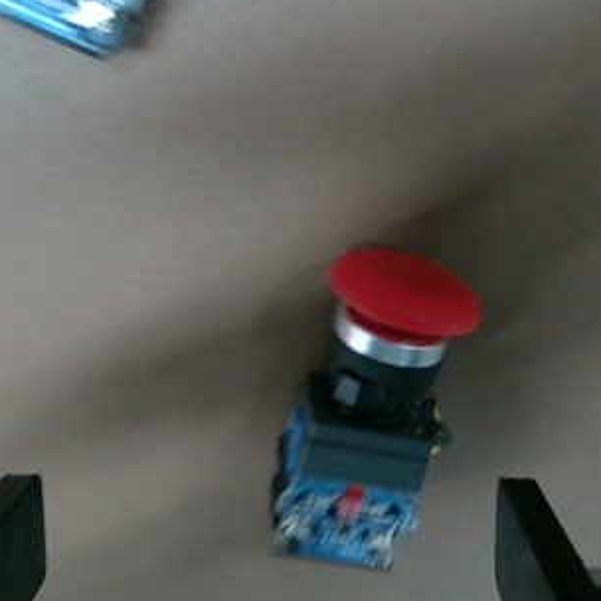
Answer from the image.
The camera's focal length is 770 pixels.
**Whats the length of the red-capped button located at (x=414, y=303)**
0.038 metres

